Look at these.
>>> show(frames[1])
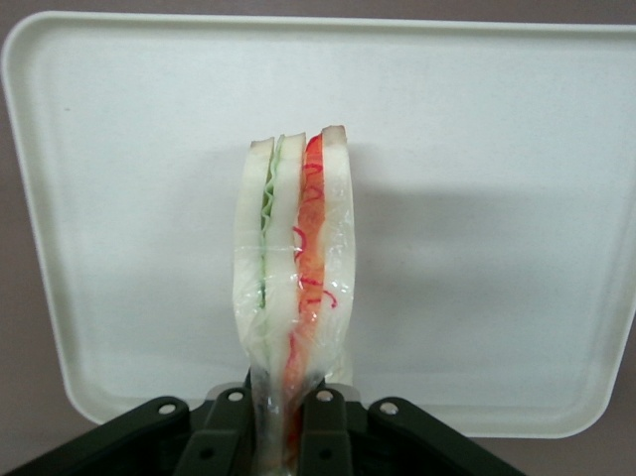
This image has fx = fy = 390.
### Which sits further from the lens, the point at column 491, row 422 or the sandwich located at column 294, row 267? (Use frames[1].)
the point at column 491, row 422

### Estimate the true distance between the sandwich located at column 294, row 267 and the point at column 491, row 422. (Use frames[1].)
approx. 23.3 centimeters

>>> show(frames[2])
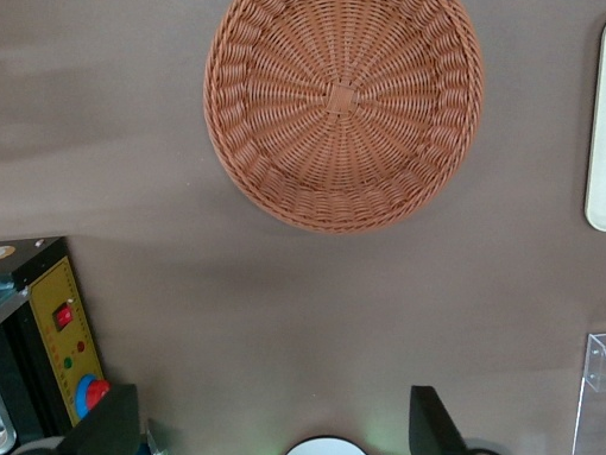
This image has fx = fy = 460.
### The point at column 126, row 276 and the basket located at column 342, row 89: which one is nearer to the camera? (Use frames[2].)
the basket located at column 342, row 89

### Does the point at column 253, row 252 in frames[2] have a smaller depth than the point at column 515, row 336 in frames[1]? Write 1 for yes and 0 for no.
0

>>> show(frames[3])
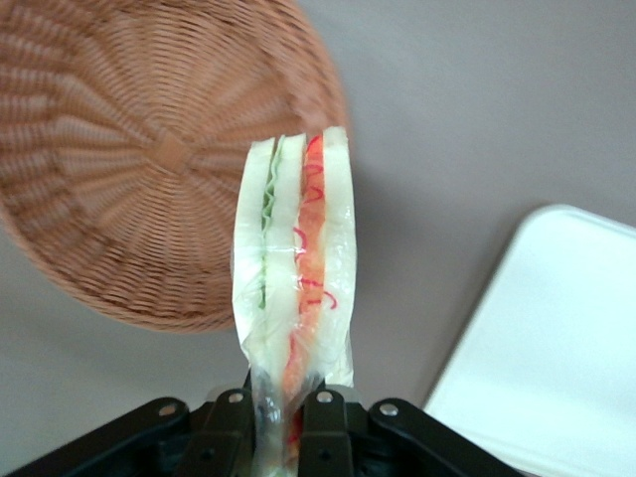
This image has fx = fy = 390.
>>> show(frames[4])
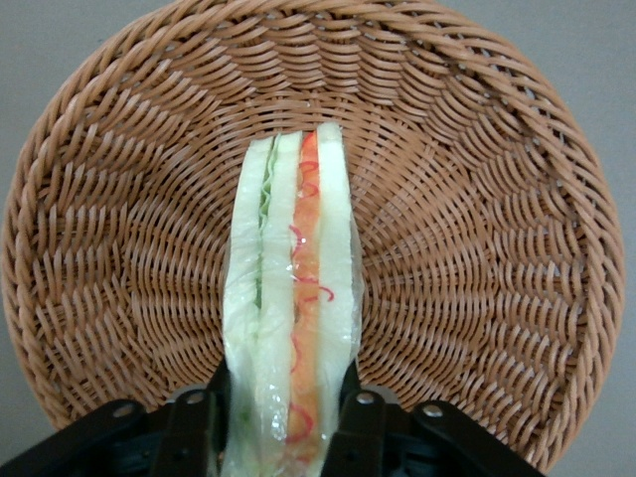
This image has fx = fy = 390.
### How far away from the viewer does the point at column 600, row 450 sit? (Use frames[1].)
approx. 29.2 centimeters

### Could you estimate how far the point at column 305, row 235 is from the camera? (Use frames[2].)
approx. 59.4 centimeters

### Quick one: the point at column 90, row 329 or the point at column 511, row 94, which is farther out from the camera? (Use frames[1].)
the point at column 90, row 329

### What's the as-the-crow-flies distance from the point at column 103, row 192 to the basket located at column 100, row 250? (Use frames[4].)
approx. 3.4 centimeters

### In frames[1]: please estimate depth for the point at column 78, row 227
approx. 24.4 centimeters

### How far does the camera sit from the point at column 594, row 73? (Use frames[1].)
approx. 21.7 centimeters

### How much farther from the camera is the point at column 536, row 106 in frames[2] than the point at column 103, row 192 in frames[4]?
33.8 centimeters

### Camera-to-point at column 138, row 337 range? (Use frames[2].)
approx. 64.4 centimeters

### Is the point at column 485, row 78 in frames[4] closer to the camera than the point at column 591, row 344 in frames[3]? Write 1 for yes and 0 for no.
1

